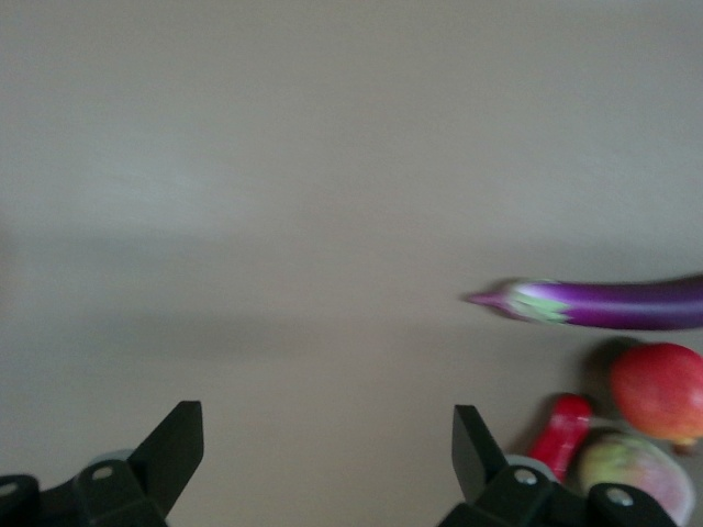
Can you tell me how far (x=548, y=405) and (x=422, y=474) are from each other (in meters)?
0.135

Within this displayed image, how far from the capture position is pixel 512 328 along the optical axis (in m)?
0.385

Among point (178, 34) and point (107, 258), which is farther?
point (107, 258)

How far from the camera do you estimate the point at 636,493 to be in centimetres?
9.5

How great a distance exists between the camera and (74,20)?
0.369m

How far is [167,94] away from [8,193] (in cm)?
17.7

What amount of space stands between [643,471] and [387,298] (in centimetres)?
25.0

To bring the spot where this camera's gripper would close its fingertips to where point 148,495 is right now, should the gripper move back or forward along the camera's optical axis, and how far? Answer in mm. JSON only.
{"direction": "back", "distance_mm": 50}

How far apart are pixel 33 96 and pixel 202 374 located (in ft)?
0.965

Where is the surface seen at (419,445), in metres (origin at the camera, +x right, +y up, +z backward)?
(0.061, -0.167, -0.401)

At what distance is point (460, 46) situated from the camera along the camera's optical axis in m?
0.359

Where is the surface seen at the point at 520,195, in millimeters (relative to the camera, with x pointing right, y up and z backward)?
(144, 63, -371)

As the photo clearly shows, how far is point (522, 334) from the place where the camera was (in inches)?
15.16

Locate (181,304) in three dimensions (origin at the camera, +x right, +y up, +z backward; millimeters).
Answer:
(-161, -34, -395)

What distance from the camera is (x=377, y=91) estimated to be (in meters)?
0.366

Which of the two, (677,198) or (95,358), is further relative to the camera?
(95,358)

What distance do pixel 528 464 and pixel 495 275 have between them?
0.278 m

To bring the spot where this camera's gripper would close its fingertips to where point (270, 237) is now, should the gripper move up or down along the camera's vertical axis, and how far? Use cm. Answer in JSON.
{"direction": "up", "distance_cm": 9.0}

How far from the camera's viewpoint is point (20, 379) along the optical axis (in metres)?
0.410

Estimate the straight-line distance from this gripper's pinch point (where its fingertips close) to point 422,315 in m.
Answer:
0.234

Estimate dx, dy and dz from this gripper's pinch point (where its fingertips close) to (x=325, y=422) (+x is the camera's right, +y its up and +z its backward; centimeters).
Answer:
(-1.7, -8.3, -23.7)

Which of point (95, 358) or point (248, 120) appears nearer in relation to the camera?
point (248, 120)

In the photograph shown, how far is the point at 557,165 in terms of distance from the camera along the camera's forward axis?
367 mm

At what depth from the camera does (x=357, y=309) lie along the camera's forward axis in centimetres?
38.8

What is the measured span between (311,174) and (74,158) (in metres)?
0.217
